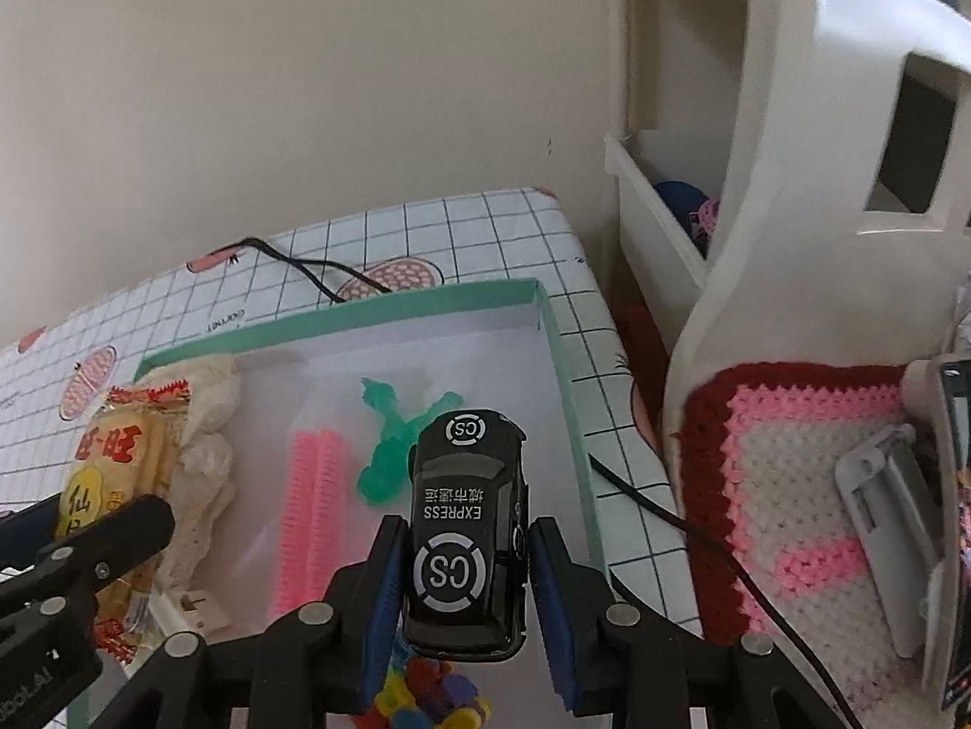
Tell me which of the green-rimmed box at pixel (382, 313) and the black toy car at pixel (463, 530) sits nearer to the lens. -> The black toy car.
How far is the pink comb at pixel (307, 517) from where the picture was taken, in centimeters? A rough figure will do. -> 16 cm.
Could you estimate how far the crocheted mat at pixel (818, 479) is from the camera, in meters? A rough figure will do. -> 0.16 m.
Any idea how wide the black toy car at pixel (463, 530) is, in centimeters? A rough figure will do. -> 3 cm.
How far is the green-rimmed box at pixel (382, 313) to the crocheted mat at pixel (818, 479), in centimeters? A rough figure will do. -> 23 cm.
